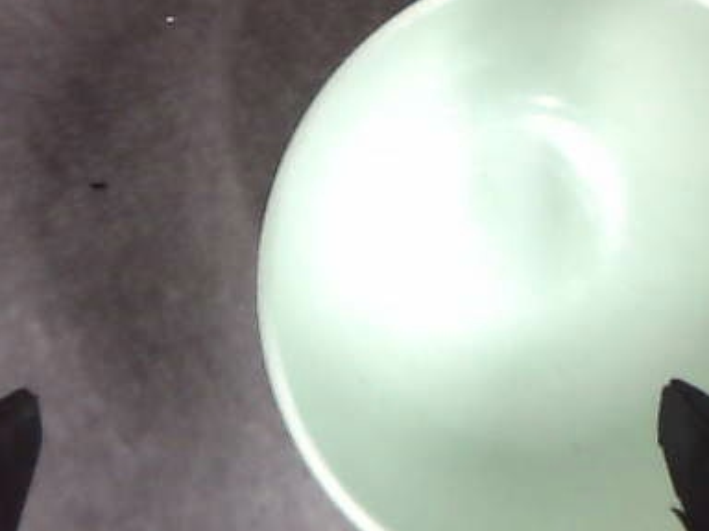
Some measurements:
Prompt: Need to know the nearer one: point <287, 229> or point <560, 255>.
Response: Pretty sure it's point <287, 229>.

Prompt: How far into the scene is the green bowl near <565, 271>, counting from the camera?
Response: It's about 235 millimetres away.

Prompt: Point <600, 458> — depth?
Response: I'd say 219 millimetres.

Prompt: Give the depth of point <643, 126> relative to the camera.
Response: 219 millimetres, roughly.

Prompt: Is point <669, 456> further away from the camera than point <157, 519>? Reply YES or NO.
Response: NO

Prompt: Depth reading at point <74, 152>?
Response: The depth is 216 millimetres.

